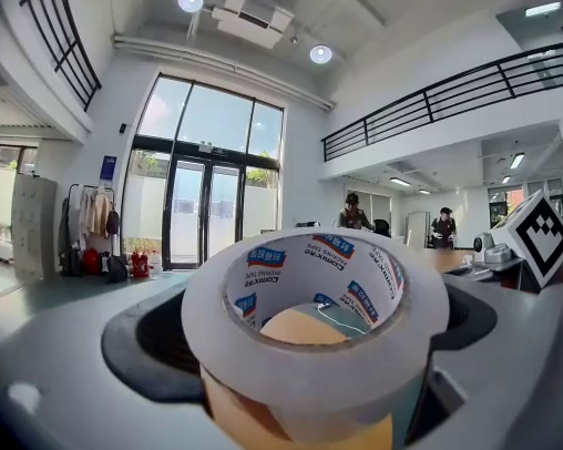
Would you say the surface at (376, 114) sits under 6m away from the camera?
yes
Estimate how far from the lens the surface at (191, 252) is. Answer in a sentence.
The distance from the camera to the surface at (191, 252) is 3.43m.
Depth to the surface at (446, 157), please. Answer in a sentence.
The depth of the surface at (446, 157) is 2.10m.
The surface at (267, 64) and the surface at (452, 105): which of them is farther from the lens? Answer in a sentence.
Between the surface at (267, 64) and the surface at (452, 105), the one lying at greater depth is the surface at (267, 64).
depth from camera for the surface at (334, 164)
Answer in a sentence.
The camera is separated from the surface at (334, 164) by 3.83m.
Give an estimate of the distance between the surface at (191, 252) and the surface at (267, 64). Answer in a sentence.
From the surface at (191, 252) to the surface at (267, 64) it is 4.83m.
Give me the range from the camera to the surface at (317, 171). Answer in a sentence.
The distance from the camera to the surface at (317, 171) is 4.31m.
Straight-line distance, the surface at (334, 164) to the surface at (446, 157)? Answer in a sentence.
The segment joining the surface at (334, 164) and the surface at (446, 157) has a length of 2.56m.
